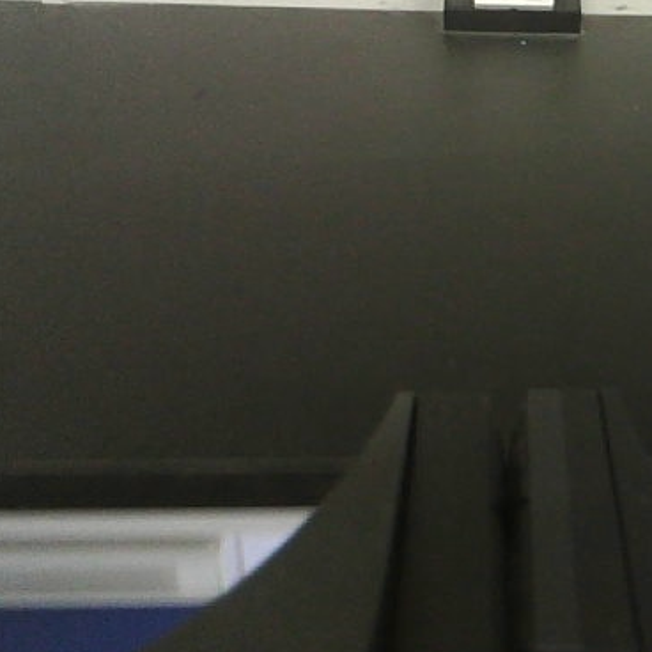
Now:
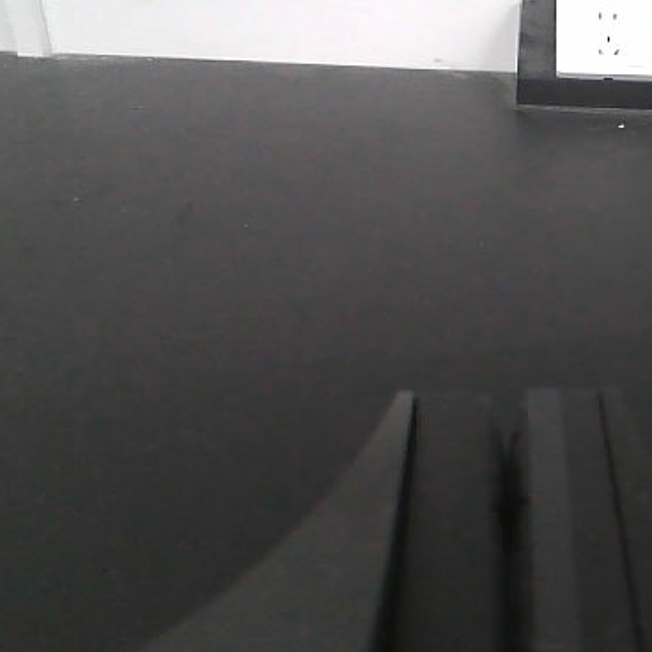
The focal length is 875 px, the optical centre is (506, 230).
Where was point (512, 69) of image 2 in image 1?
[440, 6]
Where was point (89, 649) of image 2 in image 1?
[193, 274]
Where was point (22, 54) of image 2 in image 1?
[45, 1]
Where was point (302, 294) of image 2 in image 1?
[293, 133]
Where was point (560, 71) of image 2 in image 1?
[477, 4]
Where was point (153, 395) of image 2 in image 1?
[203, 179]
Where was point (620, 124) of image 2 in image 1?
[523, 42]
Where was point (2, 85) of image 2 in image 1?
[36, 21]
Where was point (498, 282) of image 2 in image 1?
[429, 126]
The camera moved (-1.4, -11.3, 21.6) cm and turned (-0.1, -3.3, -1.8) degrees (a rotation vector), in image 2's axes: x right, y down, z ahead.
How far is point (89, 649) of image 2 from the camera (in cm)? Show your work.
In image 1: (193, 274)
Lens distortion: small
With the camera's turn undone = (193, 274) rotated by (0.1, 3.3, 1.8) degrees = (248, 263)
Shift in y = 263 − 649 = -386 px
Pixels from centre = 263 − 230 = 33 px
Depth = (focal length × move down − pixels from centre × move ahead) ÷ shift = (875 × (-11.3) − 33 × 21.6) ÷ (-386) = (-9887.5 − 712.8) ÷ (-386) = -10600.3 ÷ (-386) = 27.5 cm
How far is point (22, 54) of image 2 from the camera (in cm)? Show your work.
In image 1: (45, 1)
Lens distortion: small
With the camera's turn undone = (45, 1) rotated by (0.1, 3.3, 1.8) degrees = (114, -7)
Shift in x = 114 − 22 = 92 px
Pixels from centre = 114 − 506 = -392 px
Depth = (focal length × move right − pixels from centre × move ahead) ÷ shift = (875 × (-1.4) − (-392) × 21.6) ÷ 92 = (-1225 − (-8467.2)) ÷ 92 = 7242.2 ÷ 92 = 78.7 cm
